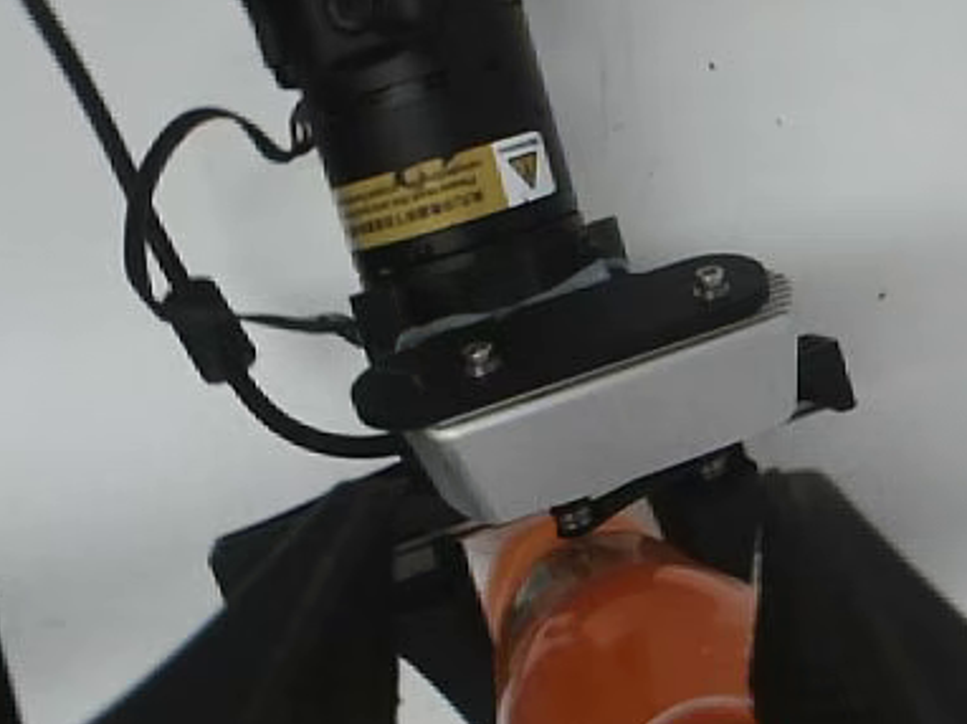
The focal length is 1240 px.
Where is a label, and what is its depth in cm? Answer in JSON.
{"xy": [431, 196], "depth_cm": 26.1}
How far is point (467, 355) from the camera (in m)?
0.206
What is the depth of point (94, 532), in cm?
38.5
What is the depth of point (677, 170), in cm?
41.5
